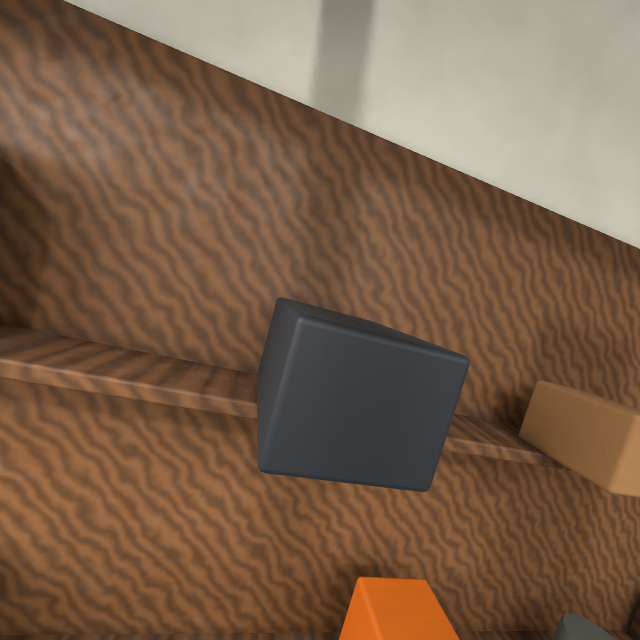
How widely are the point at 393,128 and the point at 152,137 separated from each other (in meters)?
0.543

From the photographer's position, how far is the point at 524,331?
791 millimetres

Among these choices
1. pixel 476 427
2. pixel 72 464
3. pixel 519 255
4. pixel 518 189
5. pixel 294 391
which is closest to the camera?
pixel 294 391

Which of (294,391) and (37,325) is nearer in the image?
(294,391)

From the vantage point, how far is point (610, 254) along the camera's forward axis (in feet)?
2.676

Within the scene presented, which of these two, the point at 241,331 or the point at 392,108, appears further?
the point at 392,108

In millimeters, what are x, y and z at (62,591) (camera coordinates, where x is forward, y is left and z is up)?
(632, 547, -577)

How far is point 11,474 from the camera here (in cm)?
58.2

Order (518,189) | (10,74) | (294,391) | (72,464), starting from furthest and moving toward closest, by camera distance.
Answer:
(518,189), (72,464), (10,74), (294,391)

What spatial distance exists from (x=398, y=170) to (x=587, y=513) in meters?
1.185

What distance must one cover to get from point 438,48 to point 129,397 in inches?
40.09

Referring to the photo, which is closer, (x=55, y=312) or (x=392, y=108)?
(x=55, y=312)

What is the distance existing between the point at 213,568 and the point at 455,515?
640 mm

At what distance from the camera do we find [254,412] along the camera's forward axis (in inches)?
19.78

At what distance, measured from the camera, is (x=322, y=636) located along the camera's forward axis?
30.58 inches

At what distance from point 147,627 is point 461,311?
1045 millimetres

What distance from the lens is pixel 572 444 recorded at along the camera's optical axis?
0.599 m

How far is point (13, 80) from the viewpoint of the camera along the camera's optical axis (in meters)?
0.502

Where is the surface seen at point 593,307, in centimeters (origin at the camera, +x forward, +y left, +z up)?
(82.8, -76.1, 3.5)

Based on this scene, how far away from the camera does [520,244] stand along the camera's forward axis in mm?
752

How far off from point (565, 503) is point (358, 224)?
1049 millimetres

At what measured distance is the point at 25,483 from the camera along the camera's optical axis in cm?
58.9

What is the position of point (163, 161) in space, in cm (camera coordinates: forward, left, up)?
(56.4, 29.7, 30.0)
